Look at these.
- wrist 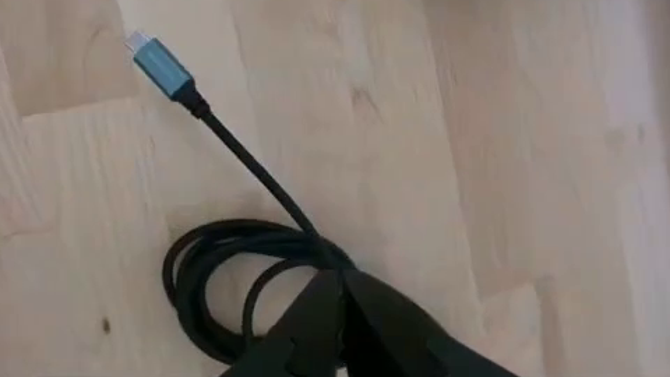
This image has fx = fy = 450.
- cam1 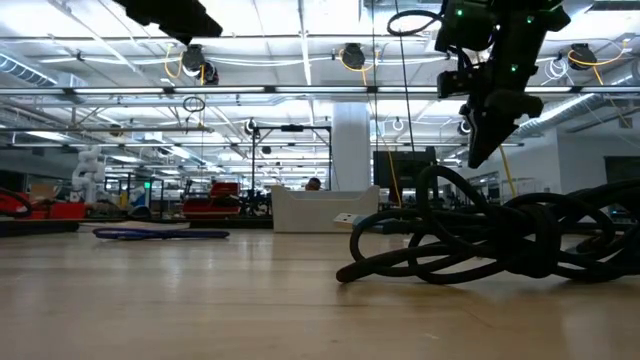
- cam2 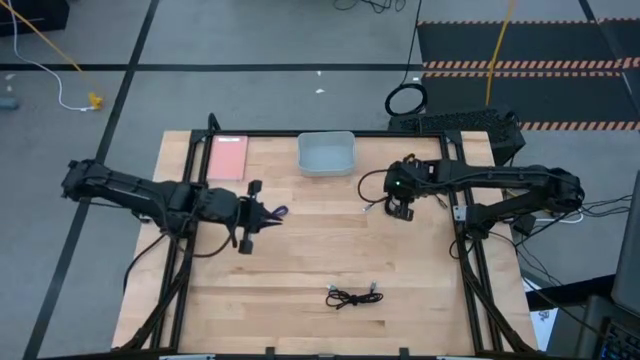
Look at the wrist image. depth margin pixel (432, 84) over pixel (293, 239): 1.3 inches.
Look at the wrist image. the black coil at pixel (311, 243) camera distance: 7.9 inches.
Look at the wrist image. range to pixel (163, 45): 7.4 inches.
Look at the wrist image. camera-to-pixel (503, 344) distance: 9.5 inches.
